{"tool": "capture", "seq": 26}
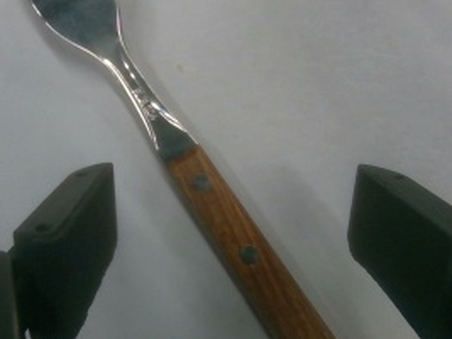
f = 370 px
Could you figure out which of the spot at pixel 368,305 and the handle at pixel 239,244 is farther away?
The spot at pixel 368,305.
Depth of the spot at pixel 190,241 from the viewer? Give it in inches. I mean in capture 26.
5.0 inches.
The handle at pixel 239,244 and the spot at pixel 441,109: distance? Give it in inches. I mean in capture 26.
3.5 inches.
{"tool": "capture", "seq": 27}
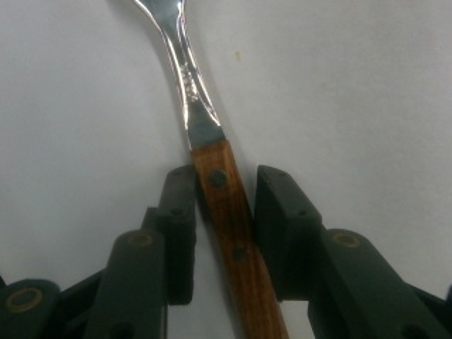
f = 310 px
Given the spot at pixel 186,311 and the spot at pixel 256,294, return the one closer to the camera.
The spot at pixel 256,294.
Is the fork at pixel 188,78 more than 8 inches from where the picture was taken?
No.
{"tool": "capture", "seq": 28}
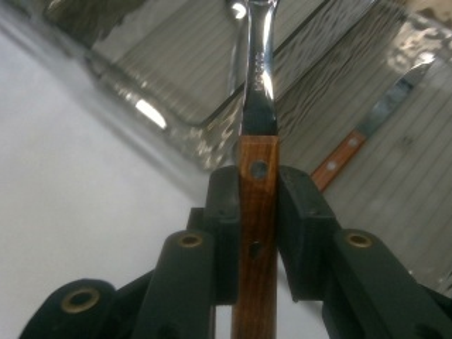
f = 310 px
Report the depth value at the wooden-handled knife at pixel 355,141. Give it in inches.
9.6 inches.
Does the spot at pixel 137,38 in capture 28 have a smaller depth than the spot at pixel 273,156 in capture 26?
No.
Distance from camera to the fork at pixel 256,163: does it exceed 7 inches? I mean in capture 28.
No.
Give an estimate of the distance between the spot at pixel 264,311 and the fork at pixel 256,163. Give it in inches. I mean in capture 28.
1.7 inches.
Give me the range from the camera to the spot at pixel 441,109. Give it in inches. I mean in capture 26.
5.3 inches.
